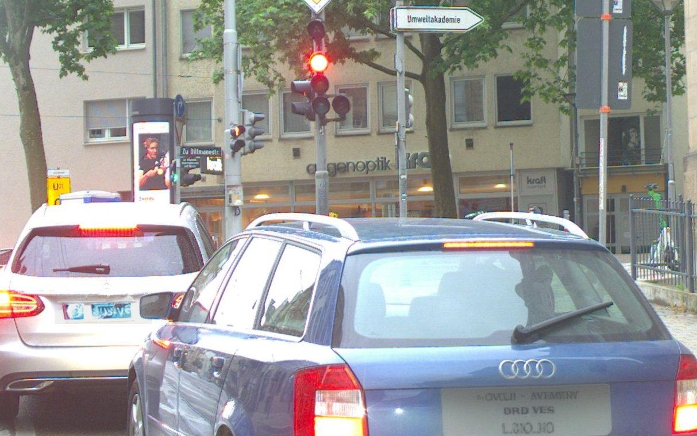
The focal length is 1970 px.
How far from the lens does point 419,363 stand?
21.8 feet

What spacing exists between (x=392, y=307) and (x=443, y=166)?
174ft

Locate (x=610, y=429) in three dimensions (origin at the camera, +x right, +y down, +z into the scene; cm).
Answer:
(89, 71, 667)

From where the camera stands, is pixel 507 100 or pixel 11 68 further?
pixel 11 68

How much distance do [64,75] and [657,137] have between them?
1989 centimetres

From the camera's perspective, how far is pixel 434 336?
6710 millimetres

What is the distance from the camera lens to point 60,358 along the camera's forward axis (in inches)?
494

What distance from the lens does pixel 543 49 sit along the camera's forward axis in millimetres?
58563

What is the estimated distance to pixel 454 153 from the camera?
5158cm

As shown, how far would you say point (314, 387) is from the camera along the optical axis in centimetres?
672

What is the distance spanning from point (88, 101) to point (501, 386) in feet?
198

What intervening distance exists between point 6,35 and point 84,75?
11.3 meters

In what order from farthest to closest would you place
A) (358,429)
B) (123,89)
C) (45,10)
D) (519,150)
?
(123,89) > (519,150) > (45,10) > (358,429)

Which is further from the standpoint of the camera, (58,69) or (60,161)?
(58,69)

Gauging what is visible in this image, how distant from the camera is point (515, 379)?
667cm

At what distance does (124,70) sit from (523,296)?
59.2 metres

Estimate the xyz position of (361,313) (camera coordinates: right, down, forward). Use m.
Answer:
(0.04, 0.33, 6.74)

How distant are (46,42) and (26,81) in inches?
465

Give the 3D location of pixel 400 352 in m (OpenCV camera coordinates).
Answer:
(0.18, 0.45, 6.67)

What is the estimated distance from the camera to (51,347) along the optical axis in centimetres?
1267

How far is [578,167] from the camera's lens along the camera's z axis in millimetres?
58610

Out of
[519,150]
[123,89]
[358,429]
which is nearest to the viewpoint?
[358,429]
